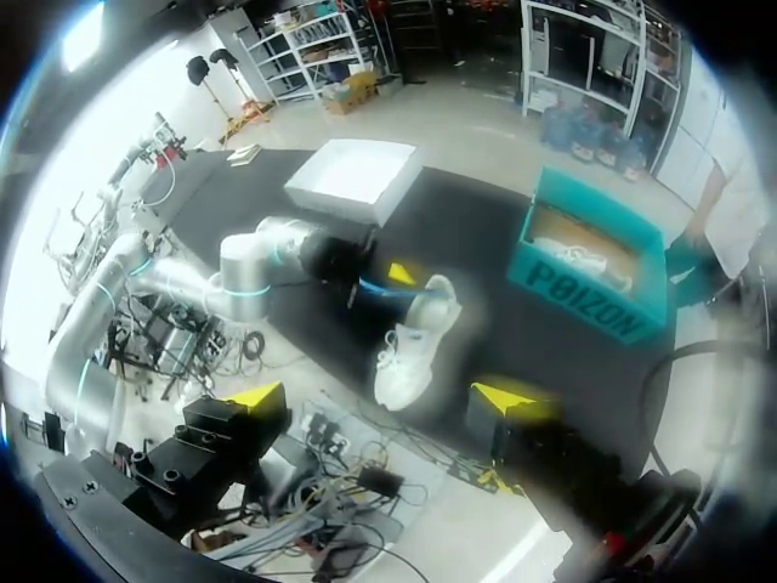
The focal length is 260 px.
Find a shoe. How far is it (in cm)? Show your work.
Position in the image: (403, 377)
Endpoints: (387, 409), (442, 277)
Size in pixels = sqrt((442 - 387)**2 + (409 - 277)**2) = 143 px
Actual size ~ 28.3 cm
Depth = focal length * actual size / size in pixels = 260 * 28.3 / 143 = 51.5 cm
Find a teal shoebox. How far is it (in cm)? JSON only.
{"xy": [571, 213], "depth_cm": 56.4}
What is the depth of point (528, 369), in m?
0.477
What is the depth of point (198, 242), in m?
0.993
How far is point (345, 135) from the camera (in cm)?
245.0
